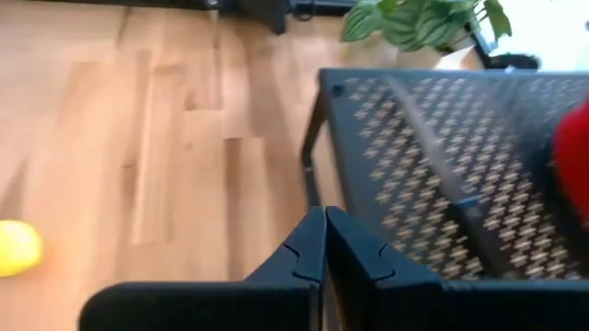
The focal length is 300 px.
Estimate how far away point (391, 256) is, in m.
0.068
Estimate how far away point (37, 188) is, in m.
0.284
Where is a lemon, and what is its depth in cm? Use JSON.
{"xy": [21, 244], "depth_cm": 23.5}
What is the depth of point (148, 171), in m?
0.310
